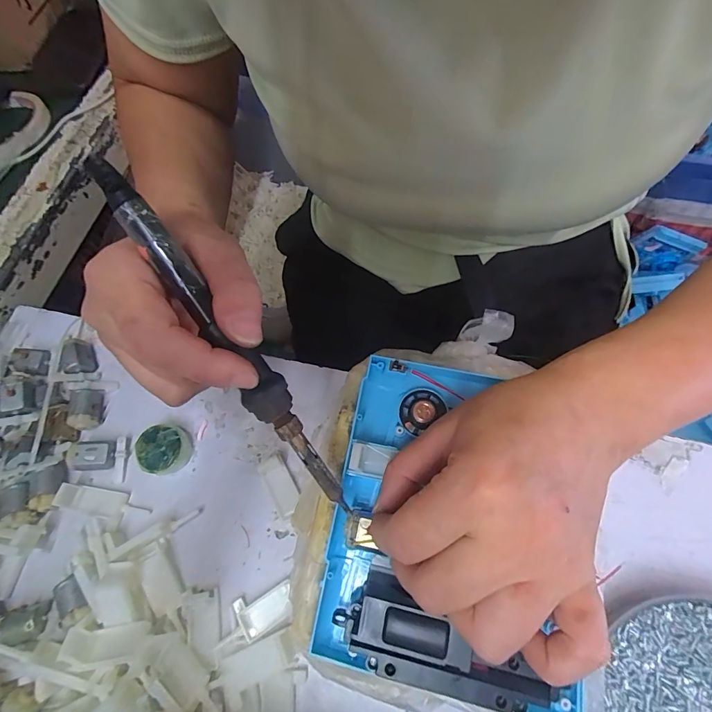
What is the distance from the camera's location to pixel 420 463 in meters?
0.20

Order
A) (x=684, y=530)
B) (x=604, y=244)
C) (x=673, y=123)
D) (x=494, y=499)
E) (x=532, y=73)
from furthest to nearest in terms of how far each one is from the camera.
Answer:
(x=604, y=244) → (x=684, y=530) → (x=673, y=123) → (x=532, y=73) → (x=494, y=499)

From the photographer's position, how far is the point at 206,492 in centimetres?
26.8

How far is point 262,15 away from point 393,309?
24.4cm

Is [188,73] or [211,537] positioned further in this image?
[188,73]

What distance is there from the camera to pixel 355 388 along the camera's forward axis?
25.0cm

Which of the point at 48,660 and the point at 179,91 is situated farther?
the point at 179,91

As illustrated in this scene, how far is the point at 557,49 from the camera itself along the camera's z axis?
0.17 m

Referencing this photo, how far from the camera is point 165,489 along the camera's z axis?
0.27 meters

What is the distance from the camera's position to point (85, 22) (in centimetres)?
52.9

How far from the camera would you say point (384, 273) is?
1.214 ft

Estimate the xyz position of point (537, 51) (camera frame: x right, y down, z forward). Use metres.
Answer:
(0.078, -0.131, 0.169)

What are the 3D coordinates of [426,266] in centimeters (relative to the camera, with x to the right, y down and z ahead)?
(6.5, -8.2, 35.7)

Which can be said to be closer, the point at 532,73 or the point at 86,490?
the point at 532,73

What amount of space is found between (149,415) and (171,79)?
264 millimetres

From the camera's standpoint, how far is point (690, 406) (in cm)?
18.9

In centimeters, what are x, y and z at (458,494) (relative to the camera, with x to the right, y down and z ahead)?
(4.0, 5.4, 15.2)

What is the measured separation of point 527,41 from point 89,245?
0.42 m

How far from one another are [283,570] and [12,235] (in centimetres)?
36.7

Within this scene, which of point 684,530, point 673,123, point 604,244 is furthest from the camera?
point 604,244

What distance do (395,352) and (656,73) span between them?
185mm

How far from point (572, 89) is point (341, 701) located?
0.34 metres

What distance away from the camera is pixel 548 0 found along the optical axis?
0.513 ft
